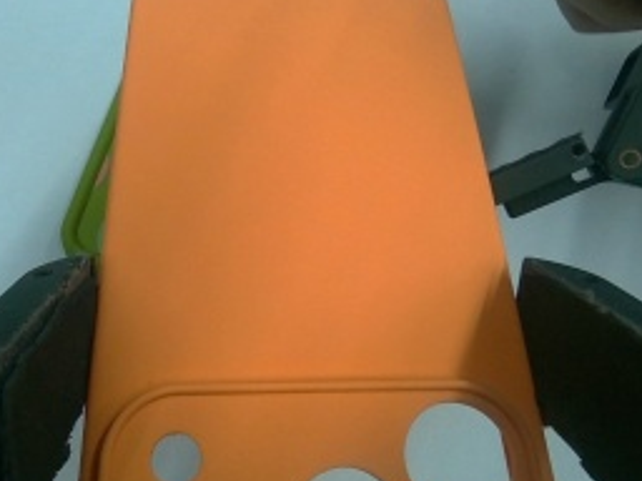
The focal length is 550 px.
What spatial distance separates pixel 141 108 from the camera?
0.320 feet

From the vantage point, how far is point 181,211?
0.09 meters

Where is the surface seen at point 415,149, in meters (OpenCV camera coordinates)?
(0.016, -0.016, 0.100)

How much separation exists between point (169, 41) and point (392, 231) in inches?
2.26

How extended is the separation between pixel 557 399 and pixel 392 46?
7.1 cm

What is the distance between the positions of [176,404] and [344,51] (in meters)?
0.07

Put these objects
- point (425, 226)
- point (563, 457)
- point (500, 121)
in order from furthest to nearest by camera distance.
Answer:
point (500, 121) → point (563, 457) → point (425, 226)

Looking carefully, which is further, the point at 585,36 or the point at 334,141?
the point at 585,36

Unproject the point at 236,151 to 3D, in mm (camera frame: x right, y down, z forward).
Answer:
(-15, -16, 96)

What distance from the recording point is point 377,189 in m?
0.10

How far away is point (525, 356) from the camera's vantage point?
0.09 meters

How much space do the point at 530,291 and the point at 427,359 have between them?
21mm

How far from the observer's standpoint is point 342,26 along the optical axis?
11.3cm

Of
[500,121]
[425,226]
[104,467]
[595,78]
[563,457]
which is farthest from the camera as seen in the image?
[595,78]

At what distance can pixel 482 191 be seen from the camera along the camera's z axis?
0.323ft

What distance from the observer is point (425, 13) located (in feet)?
0.39

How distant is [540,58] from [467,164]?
0.723 ft

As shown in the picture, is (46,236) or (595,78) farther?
(595,78)

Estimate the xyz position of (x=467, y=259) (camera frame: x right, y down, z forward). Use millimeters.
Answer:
(24, 3, 92)

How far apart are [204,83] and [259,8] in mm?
24

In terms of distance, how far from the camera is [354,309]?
0.09 meters

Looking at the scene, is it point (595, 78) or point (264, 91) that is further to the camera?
point (595, 78)

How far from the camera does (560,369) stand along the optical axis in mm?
84
